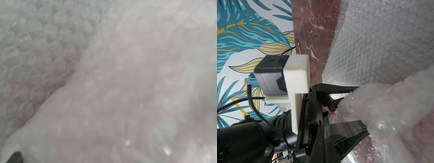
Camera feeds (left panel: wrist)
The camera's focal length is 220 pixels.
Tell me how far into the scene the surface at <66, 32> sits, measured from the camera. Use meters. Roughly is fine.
0.14 m
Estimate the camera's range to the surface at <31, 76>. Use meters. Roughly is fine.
0.13 m
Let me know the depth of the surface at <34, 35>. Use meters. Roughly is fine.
0.13 m
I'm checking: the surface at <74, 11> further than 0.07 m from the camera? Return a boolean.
true
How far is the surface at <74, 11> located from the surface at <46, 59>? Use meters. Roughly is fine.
0.04 m
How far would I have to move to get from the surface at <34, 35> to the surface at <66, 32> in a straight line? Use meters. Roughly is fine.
0.02 m
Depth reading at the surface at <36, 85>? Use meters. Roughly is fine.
0.13 m
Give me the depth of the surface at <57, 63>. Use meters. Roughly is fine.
0.14 m
